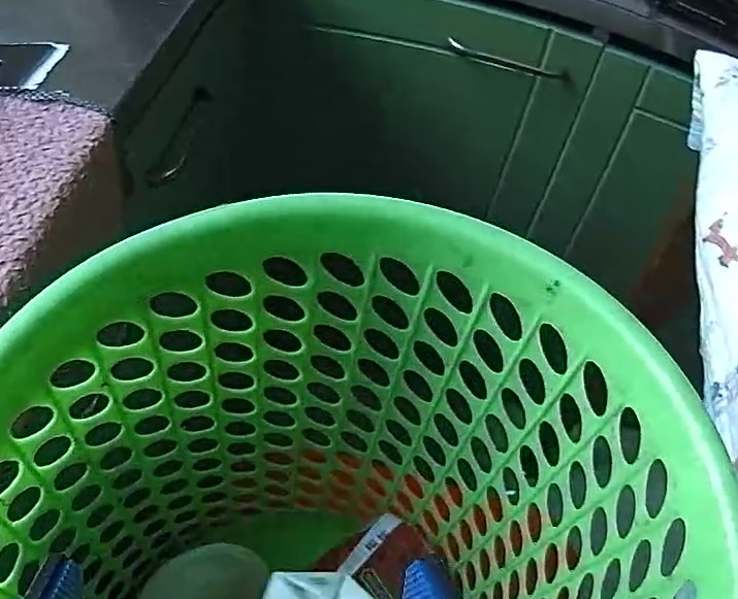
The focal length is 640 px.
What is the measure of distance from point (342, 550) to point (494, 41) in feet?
1.754

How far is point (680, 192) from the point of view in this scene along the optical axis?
74.2 cm

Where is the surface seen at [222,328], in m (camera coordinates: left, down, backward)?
(0.060, 0.011, -0.256)

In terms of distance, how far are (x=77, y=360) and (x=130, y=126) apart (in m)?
0.186

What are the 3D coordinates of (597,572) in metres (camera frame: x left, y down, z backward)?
(-0.101, 0.109, -0.240)

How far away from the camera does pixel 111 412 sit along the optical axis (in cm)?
23.4

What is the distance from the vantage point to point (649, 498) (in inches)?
8.65

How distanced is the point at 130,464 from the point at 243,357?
0.070 m

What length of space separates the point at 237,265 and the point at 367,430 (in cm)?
13.0

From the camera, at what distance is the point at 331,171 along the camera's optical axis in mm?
790

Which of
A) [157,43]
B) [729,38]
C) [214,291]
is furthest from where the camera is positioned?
[729,38]

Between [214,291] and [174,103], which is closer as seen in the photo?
[214,291]

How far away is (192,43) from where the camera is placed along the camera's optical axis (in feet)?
1.506

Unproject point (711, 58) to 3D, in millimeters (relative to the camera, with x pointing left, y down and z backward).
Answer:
(-348, -249, -537)

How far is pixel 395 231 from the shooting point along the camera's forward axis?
248mm

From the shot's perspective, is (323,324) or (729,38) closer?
(323,324)

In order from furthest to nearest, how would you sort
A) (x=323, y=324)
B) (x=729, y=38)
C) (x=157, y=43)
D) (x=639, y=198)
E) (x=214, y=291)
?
1. (x=639, y=198)
2. (x=729, y=38)
3. (x=157, y=43)
4. (x=323, y=324)
5. (x=214, y=291)

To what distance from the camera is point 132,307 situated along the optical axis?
0.716ft

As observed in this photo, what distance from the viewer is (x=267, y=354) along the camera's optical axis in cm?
28.1

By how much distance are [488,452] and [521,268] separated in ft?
0.329

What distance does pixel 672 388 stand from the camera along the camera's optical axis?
0.707 feet

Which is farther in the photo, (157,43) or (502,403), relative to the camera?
(157,43)

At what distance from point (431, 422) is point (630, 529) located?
0.114m
